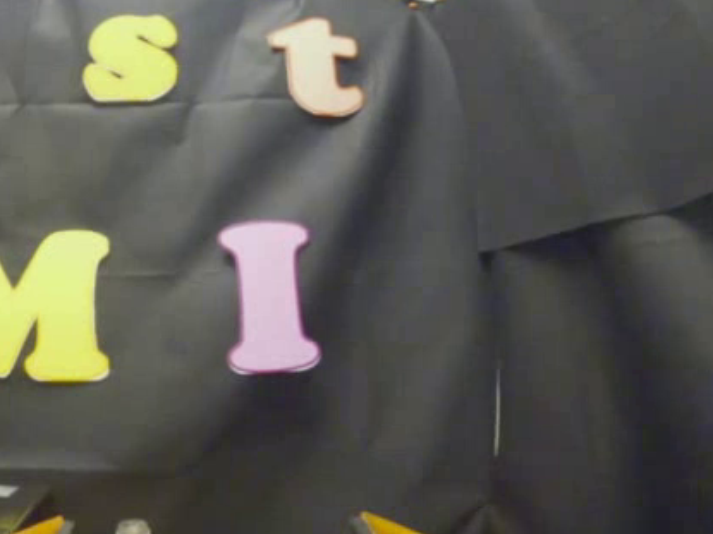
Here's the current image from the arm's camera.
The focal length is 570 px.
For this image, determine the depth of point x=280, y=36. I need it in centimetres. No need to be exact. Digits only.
119

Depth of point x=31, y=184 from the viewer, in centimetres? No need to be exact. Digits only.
92

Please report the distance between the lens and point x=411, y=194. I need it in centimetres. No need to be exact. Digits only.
120

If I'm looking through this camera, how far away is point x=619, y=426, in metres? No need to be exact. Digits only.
0.82

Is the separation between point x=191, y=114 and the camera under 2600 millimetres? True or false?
true

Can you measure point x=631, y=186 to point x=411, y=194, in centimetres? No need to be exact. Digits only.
50

